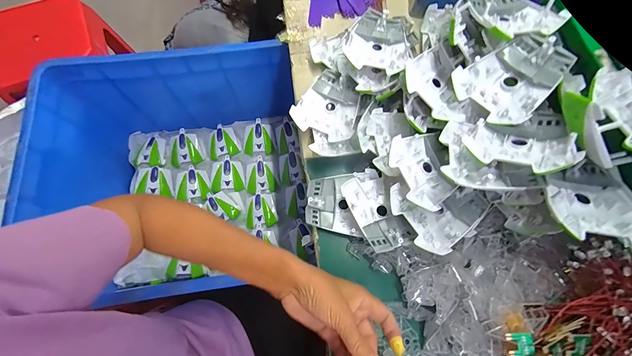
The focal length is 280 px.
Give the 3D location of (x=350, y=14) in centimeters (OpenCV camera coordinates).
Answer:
(6.8, -32.1, 54.4)

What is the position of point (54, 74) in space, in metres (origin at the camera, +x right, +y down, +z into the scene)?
(-0.534, -0.211, 0.564)

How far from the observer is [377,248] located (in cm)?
37.0

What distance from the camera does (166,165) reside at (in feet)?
2.636

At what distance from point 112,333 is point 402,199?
1.129 ft

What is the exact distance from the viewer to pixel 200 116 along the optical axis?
2.606ft

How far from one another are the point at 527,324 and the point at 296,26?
0.580m

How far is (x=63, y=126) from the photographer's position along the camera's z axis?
23.02 inches

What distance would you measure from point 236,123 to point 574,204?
771 millimetres

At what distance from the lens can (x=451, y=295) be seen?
347 millimetres

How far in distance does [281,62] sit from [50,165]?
0.512 m

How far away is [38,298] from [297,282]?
20.4 centimetres

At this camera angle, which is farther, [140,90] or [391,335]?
[140,90]

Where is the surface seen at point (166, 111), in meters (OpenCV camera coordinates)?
(-0.409, -0.181, 0.758)

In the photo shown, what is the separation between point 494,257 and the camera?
0.363 meters

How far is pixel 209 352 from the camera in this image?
40.3 centimetres

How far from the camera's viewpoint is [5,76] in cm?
81.7

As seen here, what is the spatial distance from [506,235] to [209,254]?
39.0cm

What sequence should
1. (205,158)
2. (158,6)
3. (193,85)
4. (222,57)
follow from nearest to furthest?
(222,57), (193,85), (205,158), (158,6)

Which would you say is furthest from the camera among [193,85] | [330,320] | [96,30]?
[96,30]

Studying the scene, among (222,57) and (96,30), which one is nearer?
(222,57)

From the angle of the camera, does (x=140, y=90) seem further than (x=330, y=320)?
Yes

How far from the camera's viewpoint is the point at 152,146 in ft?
2.629
